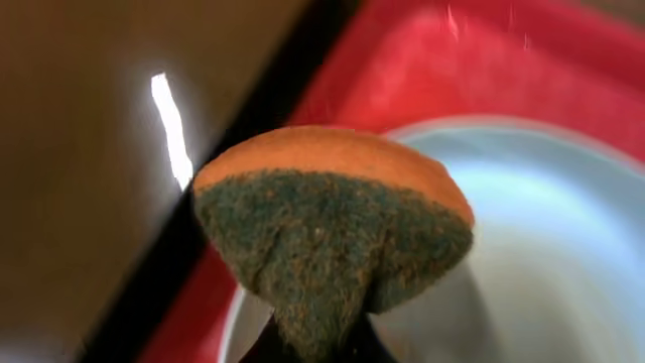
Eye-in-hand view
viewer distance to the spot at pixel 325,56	14.8 cm.
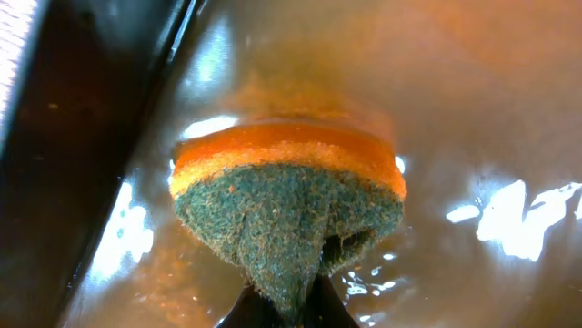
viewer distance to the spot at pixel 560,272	10.1 cm.
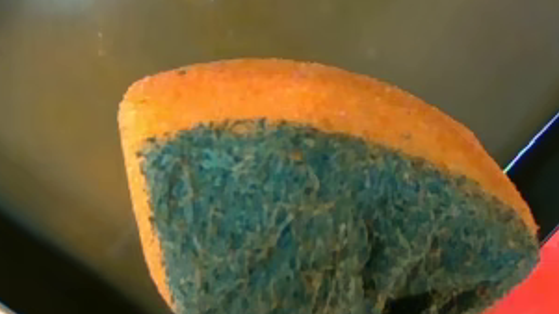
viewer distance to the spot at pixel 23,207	20.0 cm.
